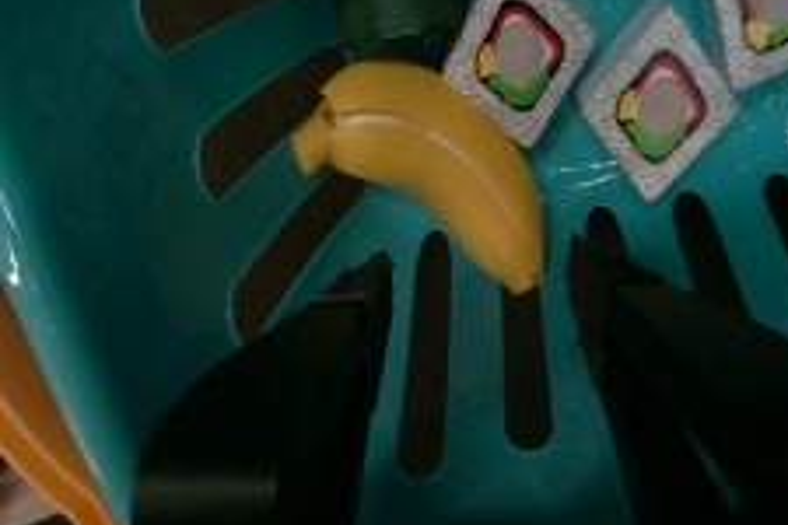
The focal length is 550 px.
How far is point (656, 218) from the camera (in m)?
0.211
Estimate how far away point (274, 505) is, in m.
0.070
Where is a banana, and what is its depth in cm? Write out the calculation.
Pixel: (429, 162)
Edges: (324, 95), (540, 219)
Apparent size = √((540 - 324)² + (219 - 95)²) = 249 px
Actual size ≈ 8.2 cm
Distance from the camera = focal length × actual size / apparent size = 550 × 8.2 / 249 = 18.1 cm
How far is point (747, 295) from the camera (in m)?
0.186
